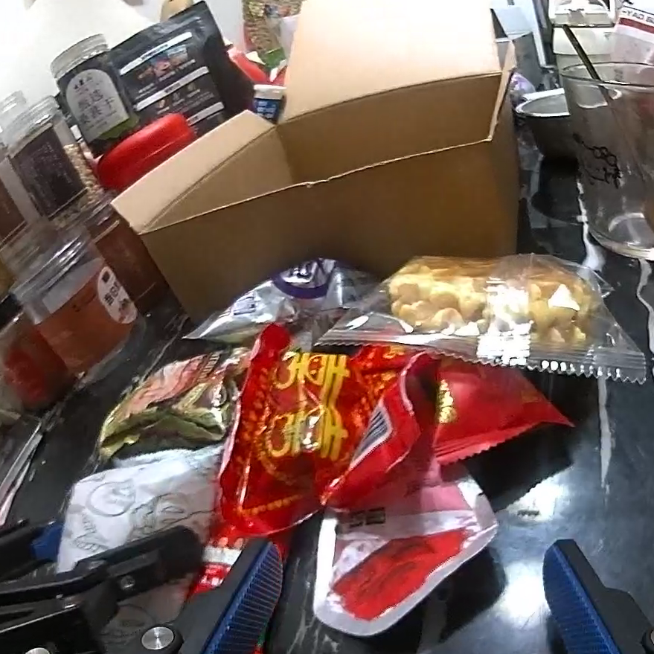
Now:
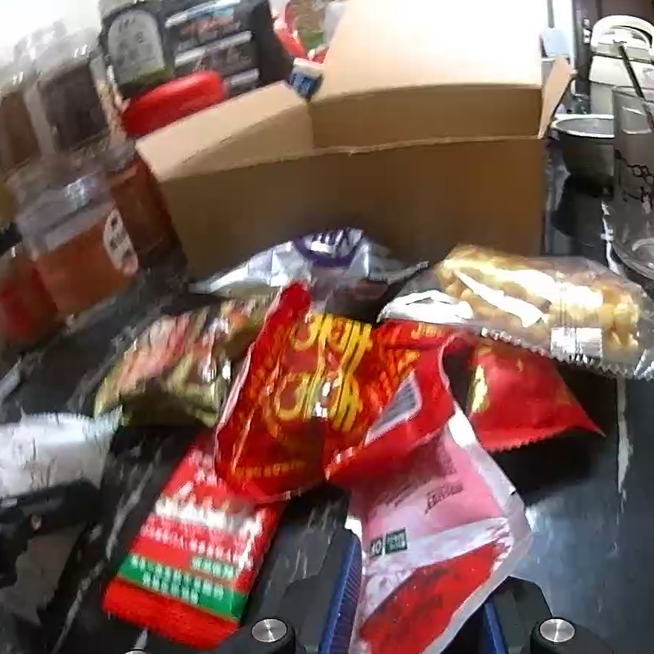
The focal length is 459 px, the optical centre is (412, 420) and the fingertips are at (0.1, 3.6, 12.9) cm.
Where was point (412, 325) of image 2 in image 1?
[384, 347]
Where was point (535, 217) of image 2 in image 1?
[502, 213]
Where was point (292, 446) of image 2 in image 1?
[288, 481]
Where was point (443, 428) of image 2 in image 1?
[414, 446]
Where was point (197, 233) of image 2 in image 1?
[184, 278]
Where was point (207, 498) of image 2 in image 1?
[222, 538]
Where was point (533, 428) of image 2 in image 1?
[500, 430]
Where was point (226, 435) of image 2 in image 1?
[228, 479]
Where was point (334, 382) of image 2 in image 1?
[317, 415]
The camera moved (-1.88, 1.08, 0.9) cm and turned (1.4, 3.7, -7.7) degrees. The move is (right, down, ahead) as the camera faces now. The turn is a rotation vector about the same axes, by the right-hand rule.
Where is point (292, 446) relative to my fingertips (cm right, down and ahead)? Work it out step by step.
Same point in image 1: (288, 481)
Lens distortion: small
Without the rotation = (288, 481) rotated by (-1.4, -3.7, 7.7) degrees = (247, 474)
Parallax in x = 247 - 292 = -45 px
Pixels from centre = 247 - 412 = -165 px
Depth = (focal length * move right - pixels from centre * move ahead) / parallax = (459 * (-1.88) - (-165) * 0.9) / (-45) = (-862.92 - (-148.5)) / (-45) = -714.42 / (-45) = 15.9 cm
Right of the camera = (x - centre x) * depth / focal length = (292 - 412) * 15.9 / 459 = -4.2 cm
Down from the camera = (y - centre y) * depth / focal length = (446 - 420) * 15.9 / 459 = 0.9 cm
Offset = (right, down, depth) - fingertips = (-4.2, 0.9, 15.9) - (0.1, 3.6, 12.9) = (-4.3, -2.7, 3.0) cm
Is that point where the fingertips would close? no
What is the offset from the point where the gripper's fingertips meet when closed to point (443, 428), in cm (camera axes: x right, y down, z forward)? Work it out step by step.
Same point in image 1: (414, 446)
Lens distortion: small
Without the rotation = (414, 446) rotated by (-1.4, -3.7, 7.7) degrees = (380, 455)
Parallax in x = 380 - 443 = -63 px
Pixels from centre = 380 - 412 = -32 px
Depth = (focal length * move right - pixels from centre * move ahead) / parallax = (459 * (-1.88) - (-32) * 0.9) / (-63) = (-862.92 - (-28.8)) / (-63) = -834.12 / (-63) = 13.2 cm
Right of the camera = (x - centre x) * depth / focal length = (443 - 412) * 13.2 / 459 = 0.9 cm
Down from the camera = (y - centre y) * depth / focal length = (428 - 420) * 13.2 / 459 = 0.2 cm
Offset = (right, down, depth) - fingertips = (0.9, 0.2, 13.2) - (0.1, 3.6, 12.9) = (0.8, -3.4, 0.3) cm
Is that point where the fingertips would close? no
